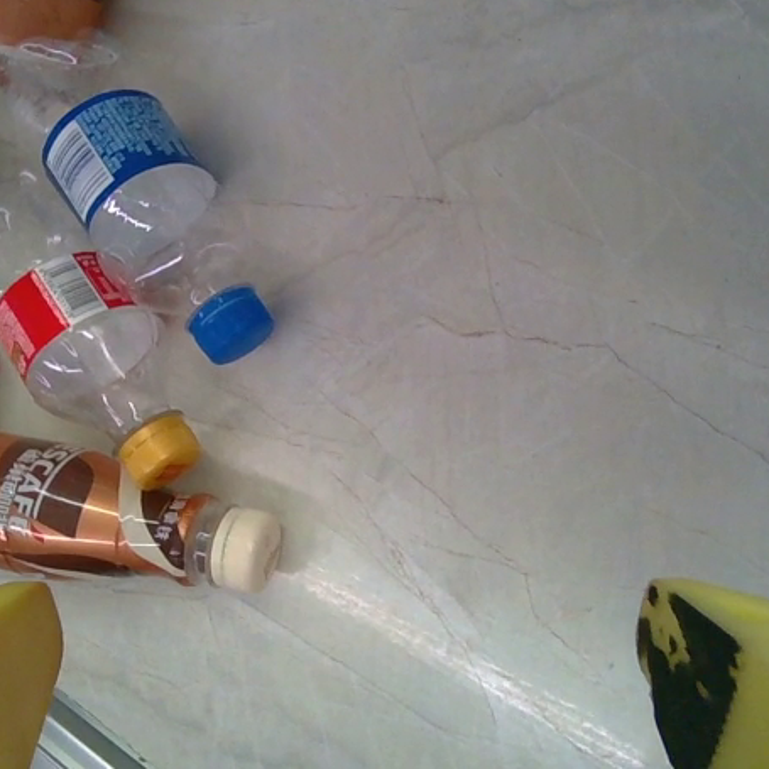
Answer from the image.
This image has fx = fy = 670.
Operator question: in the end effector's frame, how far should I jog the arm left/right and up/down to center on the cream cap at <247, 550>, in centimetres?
Move 3.6 cm left and 10.2 cm down.
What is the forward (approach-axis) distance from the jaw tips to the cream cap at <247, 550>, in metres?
0.128 m from the fingertips.
